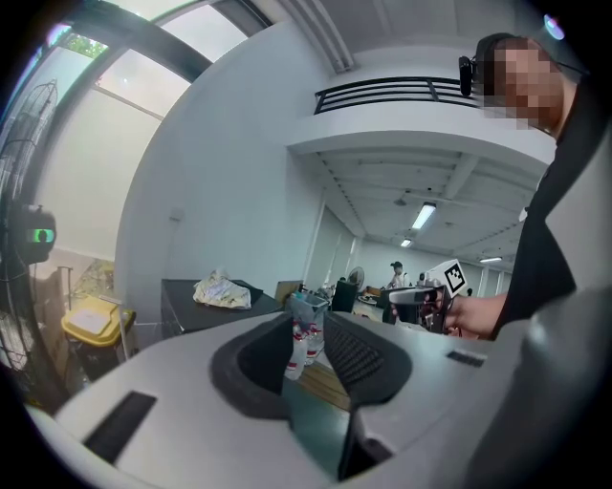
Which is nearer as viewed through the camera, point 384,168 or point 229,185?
point 229,185

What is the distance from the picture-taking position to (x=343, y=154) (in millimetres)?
1818

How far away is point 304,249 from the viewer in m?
2.372

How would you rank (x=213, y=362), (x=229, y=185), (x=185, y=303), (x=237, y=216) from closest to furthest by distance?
1. (x=213, y=362)
2. (x=185, y=303)
3. (x=229, y=185)
4. (x=237, y=216)

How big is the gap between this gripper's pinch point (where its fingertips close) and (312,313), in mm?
1903

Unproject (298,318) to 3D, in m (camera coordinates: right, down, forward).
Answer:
(-0.109, 1.062, 1.891)

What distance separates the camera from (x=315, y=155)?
76.54 inches

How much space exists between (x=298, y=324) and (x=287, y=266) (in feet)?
2.674

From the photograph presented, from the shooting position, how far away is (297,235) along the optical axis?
2.133 meters

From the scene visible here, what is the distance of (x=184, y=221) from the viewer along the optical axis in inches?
34.13

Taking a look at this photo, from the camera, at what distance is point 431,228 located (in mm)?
3067

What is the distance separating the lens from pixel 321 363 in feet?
5.182

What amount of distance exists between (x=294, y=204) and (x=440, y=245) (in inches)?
208.31

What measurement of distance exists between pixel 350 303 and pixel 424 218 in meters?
2.166

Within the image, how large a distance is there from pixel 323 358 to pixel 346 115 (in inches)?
119.62

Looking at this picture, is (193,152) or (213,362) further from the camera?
(193,152)

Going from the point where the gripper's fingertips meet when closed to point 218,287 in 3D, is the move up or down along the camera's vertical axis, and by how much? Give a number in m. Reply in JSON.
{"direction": "down", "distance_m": 0.183}

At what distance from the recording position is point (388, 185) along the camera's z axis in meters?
2.197

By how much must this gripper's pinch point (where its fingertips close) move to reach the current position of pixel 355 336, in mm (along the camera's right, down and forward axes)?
(19, -2, -41)

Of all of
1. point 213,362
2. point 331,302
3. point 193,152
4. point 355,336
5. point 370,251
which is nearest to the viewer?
point 213,362

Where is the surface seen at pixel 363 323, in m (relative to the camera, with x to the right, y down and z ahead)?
(0.037, 0.051, 0.082)

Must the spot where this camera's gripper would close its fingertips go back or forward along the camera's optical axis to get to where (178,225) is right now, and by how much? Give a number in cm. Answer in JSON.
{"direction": "forward", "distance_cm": 72.8}

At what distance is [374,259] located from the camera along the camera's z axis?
17.183 feet

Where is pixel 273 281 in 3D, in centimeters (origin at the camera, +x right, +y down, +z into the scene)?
(-43.2, 50.3, 184.7)

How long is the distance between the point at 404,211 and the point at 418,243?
2.581m

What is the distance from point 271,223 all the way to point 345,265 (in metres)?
4.198

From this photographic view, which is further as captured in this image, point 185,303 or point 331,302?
point 331,302
